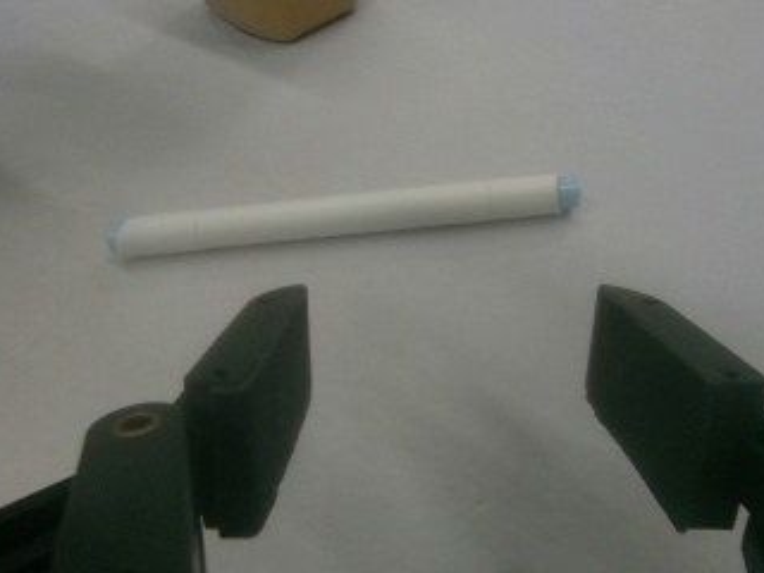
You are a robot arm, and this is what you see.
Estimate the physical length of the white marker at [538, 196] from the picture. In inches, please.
Approx. 6.0 in.
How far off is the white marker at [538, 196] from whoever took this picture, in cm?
Approx. 16.5 cm.
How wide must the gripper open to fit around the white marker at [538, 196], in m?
Approx. 0.012 m.
